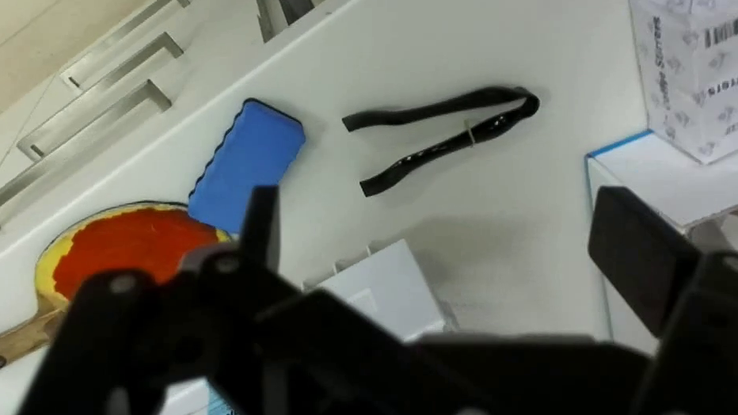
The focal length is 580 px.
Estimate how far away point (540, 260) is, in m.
0.58
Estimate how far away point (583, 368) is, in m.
0.09
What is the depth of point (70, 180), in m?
0.51
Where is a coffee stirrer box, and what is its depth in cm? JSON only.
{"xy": [733, 46], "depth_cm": 42.0}
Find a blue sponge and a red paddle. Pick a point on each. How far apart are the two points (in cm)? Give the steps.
Blue sponge: pixel (247, 165), depth ≈ 44.6 cm
Red paddle: pixel (131, 252), depth ≈ 48.1 cm
Difference across the image ≈ 12.4 cm
Depth difference = 48.1 − 44.6 = 3.5 cm
Total distance = √(difference across the image² + depth difference²) = √(12.4² + 3.5²) = 12.9 cm
